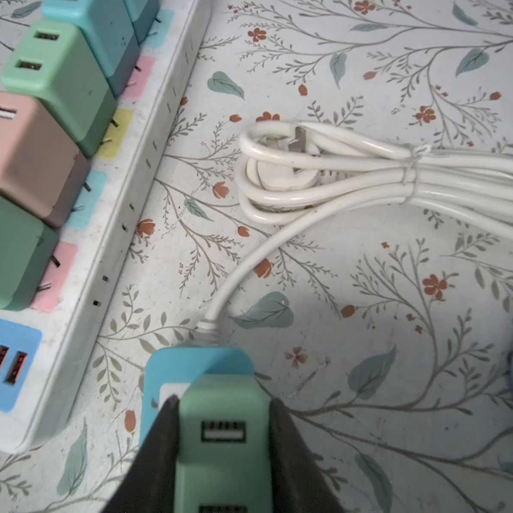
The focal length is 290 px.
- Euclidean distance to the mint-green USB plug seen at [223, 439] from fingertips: 0.6 in.
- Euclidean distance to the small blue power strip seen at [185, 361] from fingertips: 1.5 in.
